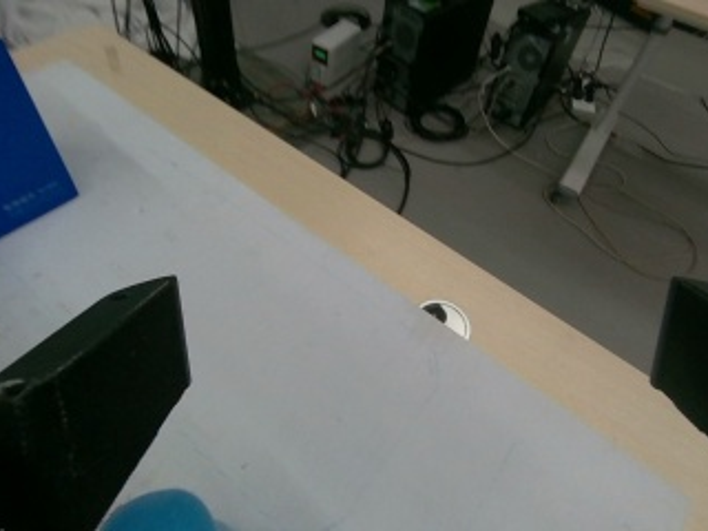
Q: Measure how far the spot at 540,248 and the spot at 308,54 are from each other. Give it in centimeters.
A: 119.4 cm
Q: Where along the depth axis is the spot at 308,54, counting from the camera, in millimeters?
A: 1903 mm
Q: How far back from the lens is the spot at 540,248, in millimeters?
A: 1361 mm
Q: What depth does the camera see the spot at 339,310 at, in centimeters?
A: 41.7 cm
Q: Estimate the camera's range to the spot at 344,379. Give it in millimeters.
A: 380 mm
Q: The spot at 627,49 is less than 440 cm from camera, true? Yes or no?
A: yes
